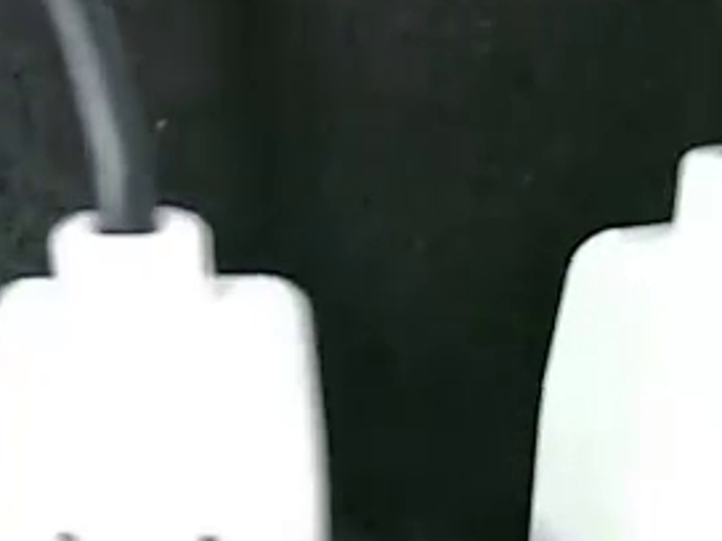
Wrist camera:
How far does the camera sit from the socket at (142, 417)? Tell me briefly.
Answer: That's 103 millimetres.
Estimate depth: point (503, 258). Tell me briefly.
Answer: I'd say 134 millimetres.
From where this photo was taken, how far away is point (704, 444)? Tell me briefly.
Answer: 117 millimetres from the camera.
Tell me: point (195, 454) or point (349, 216), which is nearer the camera? Tell me briefly.
Answer: Looks like point (195, 454).
What's the camera's distance to point (362, 460)? Tell me briefly.
Answer: Maybe 138 millimetres.
